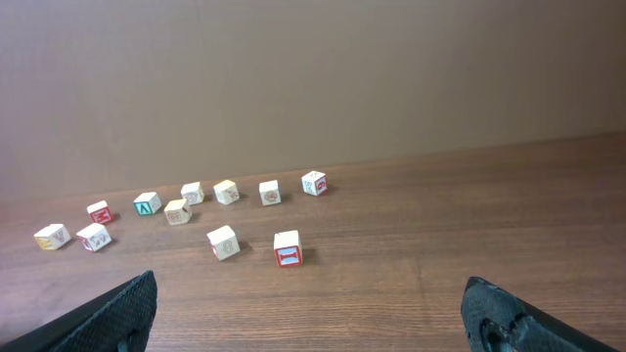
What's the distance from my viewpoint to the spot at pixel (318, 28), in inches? I'd say 20.9 in.
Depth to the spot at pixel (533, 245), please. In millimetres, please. The depth is 349 mm.
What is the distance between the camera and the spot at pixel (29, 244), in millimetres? I'd estimate 536 mm.
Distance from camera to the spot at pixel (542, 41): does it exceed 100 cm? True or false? False
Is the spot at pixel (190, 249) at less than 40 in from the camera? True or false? True
